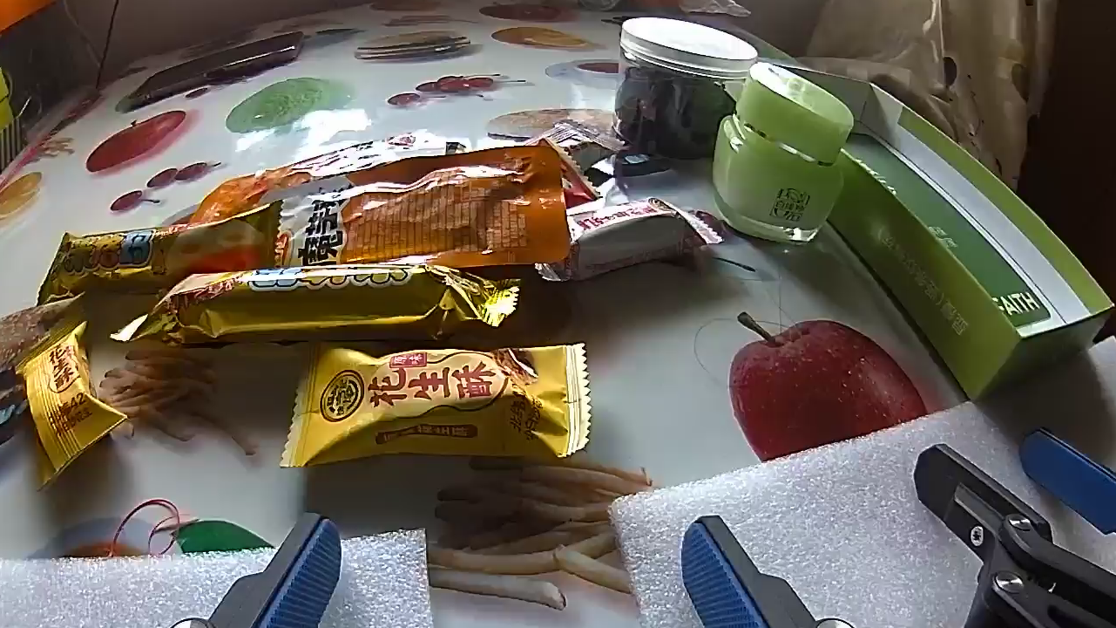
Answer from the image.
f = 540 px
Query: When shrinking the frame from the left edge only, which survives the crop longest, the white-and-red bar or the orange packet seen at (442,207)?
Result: the white-and-red bar
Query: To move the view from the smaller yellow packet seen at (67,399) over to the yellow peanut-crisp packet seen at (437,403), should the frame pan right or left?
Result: right
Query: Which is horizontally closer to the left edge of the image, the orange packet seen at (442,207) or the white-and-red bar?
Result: the orange packet
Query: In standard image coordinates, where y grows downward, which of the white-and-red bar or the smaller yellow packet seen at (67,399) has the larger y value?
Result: the smaller yellow packet
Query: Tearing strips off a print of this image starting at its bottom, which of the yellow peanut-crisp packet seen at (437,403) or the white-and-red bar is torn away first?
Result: the yellow peanut-crisp packet
